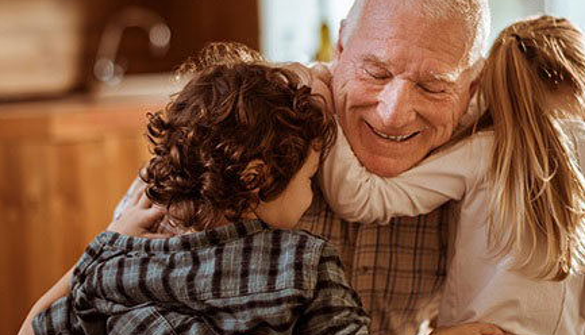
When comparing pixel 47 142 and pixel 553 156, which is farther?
pixel 47 142

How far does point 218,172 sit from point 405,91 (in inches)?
10.4

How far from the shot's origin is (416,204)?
1.31m

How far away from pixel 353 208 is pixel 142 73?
175 inches

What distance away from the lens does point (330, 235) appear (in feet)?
4.71

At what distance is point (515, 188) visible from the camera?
1253 millimetres

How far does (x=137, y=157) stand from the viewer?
8.76ft

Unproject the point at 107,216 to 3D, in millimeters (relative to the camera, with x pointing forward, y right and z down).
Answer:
(2588, -467, 125)

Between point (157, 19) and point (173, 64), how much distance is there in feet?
0.88

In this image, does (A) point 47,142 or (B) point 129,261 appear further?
(A) point 47,142

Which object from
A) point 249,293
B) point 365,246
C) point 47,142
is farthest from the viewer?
point 47,142

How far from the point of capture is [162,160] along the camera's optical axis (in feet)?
4.10

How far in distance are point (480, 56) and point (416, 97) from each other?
0.41 feet

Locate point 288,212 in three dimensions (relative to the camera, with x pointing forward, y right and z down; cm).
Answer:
(125, 0, 6)

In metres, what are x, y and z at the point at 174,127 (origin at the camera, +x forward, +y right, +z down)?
(1.26, -0.14, -0.05)

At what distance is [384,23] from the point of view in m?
1.28

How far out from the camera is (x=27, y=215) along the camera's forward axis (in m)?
2.52

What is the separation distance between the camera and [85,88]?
5.41 metres

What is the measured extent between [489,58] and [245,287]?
0.44 meters

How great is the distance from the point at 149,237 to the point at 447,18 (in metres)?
0.47

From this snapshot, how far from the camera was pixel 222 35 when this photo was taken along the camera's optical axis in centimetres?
554

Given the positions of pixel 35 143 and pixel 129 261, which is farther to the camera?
pixel 35 143

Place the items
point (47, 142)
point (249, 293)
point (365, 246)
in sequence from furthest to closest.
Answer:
1. point (47, 142)
2. point (365, 246)
3. point (249, 293)
